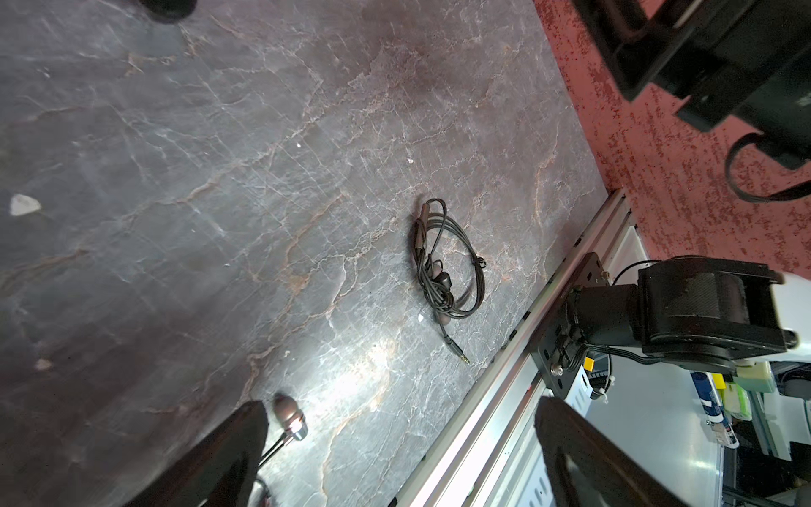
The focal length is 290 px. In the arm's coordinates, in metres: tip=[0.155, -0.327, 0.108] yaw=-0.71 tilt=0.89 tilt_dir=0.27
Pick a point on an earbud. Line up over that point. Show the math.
Earbud: pixel (287, 417)
Spot straight below the gripper: (310, 372)
Gap right in the picture ≈ -0.012 m
Gap up in the picture ≈ -0.022 m
Picture right, in the arm's axes = (cos(yaw), sin(yaw)) = (cos(-0.71), sin(-0.71)) = (0.758, -0.652)
Picture up, in the arm's axes = (-sin(yaw), cos(yaw)) = (0.652, 0.758)
Move = gap right · picture right + gap up · picture up = -0.012 · (0.758, -0.652) + (-0.022) · (0.652, 0.758) = (-0.023, -0.009) m
Goal = tip + move = (0.155, -0.327) + (-0.023, -0.009) = (0.132, -0.336) m
Distance to move = √((-0.023)² + (-0.009)²) = 0.025 m
Lined up already (within 0.02 m)? 0.025 ≥ 0.02, so no
